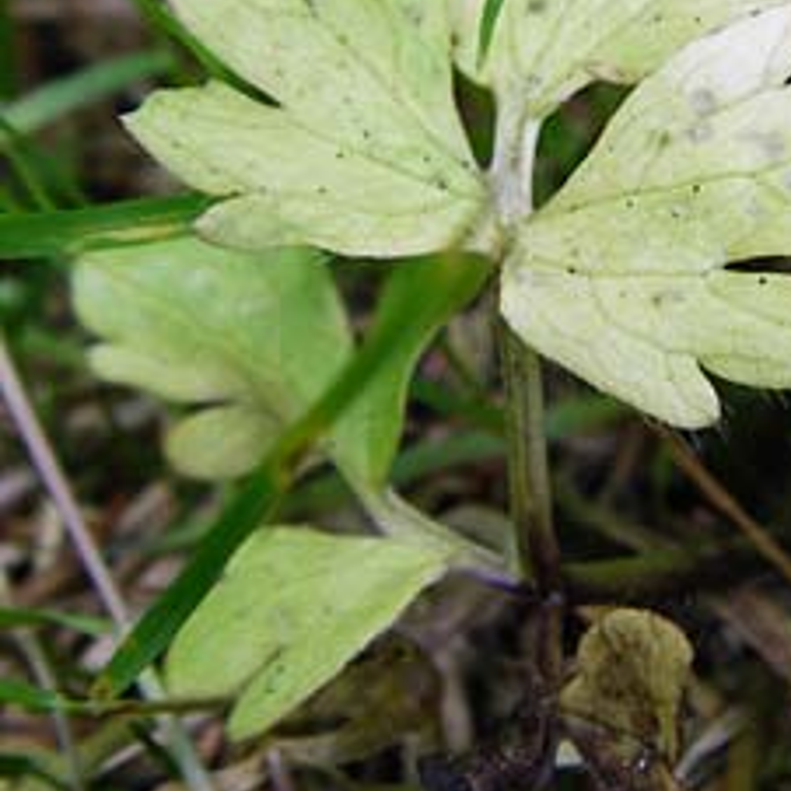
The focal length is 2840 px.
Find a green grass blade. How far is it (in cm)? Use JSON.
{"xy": [253, 502], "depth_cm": 20.7}
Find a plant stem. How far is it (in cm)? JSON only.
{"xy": [530, 463], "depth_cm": 23.7}
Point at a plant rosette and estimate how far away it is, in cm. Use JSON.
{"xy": [565, 33], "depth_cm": 23.8}
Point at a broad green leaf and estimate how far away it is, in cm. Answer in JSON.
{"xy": [729, 211], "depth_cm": 21.8}
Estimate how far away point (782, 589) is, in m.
0.26
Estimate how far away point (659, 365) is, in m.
0.22
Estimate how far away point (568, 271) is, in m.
0.22
